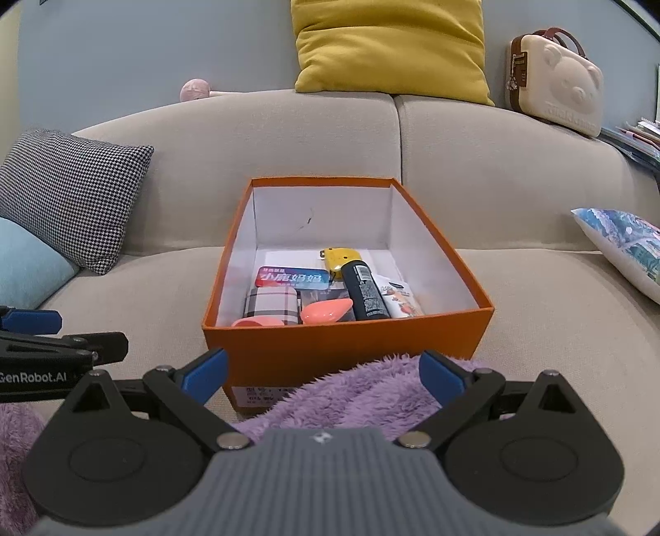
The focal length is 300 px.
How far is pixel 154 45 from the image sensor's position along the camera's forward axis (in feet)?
1.785

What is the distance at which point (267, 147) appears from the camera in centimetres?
52.6

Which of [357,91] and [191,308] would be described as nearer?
[191,308]

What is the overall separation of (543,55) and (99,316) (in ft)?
3.401

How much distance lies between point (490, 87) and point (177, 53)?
80.5cm

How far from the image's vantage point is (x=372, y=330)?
0.219 metres

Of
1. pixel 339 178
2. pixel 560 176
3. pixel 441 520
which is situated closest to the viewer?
pixel 441 520

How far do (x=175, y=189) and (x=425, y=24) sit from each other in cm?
61.4

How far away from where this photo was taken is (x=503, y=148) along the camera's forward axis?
1.724 ft

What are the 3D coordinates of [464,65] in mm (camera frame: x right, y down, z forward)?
(297, -460, 514)

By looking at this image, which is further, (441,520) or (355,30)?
(355,30)

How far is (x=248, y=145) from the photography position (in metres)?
0.524

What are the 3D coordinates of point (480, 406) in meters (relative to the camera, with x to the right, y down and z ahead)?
(0.038, 0.032, 0.067)

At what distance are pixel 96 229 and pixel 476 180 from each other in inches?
28.54

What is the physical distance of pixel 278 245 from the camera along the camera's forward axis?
49.7 cm

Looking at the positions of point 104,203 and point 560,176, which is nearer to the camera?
point 104,203

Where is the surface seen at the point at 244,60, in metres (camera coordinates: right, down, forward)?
(-0.196, -0.517, 0.596)

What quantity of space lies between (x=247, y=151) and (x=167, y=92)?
368 millimetres

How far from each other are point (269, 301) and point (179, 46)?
2.324 feet

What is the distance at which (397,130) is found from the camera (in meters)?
0.532

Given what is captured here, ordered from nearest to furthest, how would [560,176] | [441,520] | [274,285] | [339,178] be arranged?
[441,520] < [274,285] < [339,178] < [560,176]

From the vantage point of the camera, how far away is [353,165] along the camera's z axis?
53.7 centimetres

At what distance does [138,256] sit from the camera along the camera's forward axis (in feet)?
1.851
